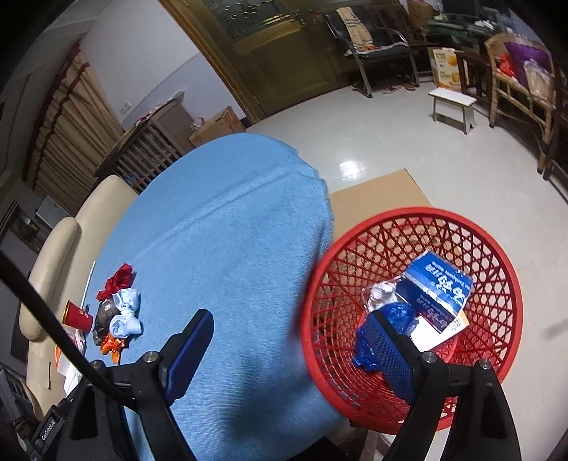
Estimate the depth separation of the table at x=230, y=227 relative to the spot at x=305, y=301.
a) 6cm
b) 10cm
a
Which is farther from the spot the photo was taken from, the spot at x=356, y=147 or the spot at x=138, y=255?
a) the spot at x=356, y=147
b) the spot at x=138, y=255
a
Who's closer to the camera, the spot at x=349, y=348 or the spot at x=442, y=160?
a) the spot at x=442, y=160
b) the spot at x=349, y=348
b
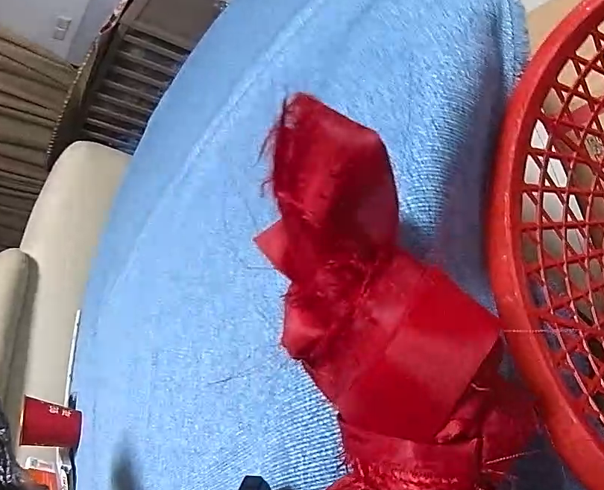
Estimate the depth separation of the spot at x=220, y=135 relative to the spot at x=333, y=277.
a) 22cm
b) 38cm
a
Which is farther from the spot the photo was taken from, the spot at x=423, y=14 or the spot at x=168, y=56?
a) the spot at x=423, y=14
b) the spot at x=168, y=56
b
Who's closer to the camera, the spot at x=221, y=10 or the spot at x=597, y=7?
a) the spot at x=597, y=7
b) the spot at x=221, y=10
a
